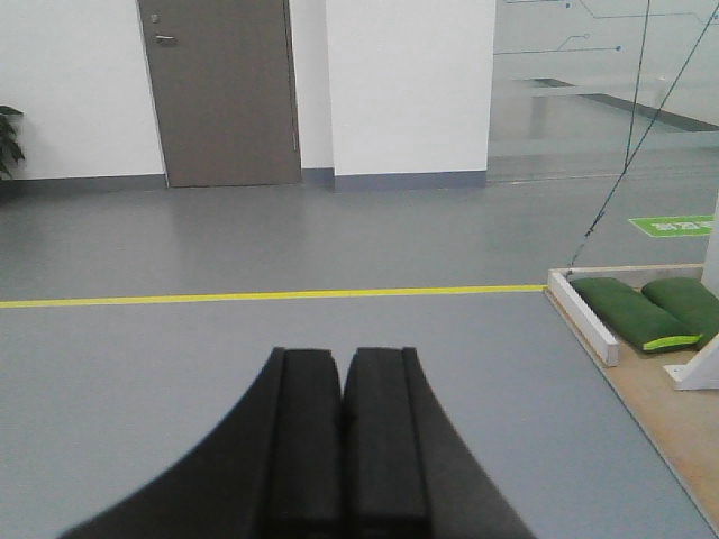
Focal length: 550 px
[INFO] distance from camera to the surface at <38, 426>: 1523 mm
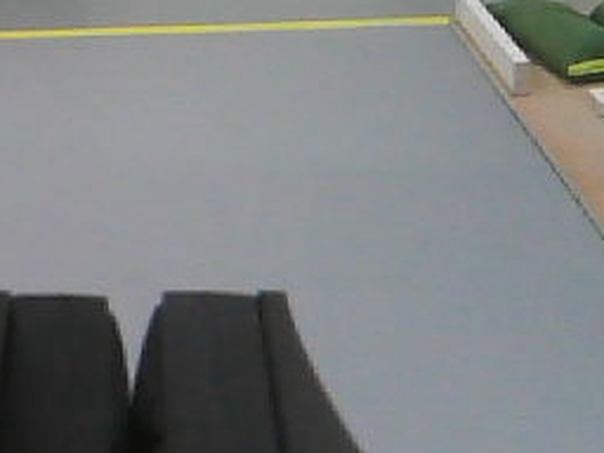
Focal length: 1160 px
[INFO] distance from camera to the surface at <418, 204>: 2141 mm
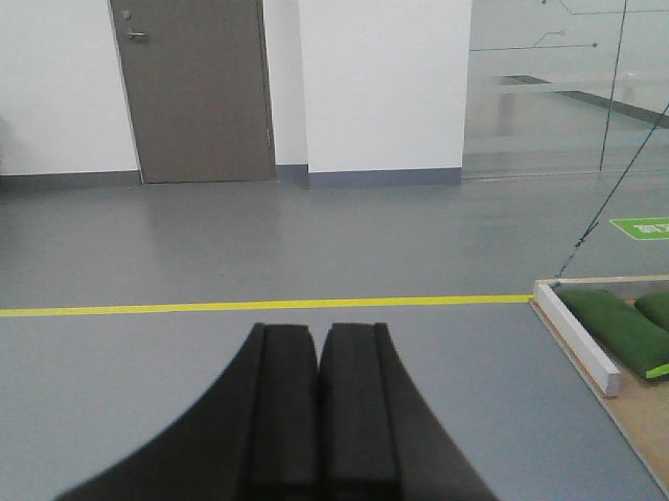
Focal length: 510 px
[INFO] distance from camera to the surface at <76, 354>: 1710 mm
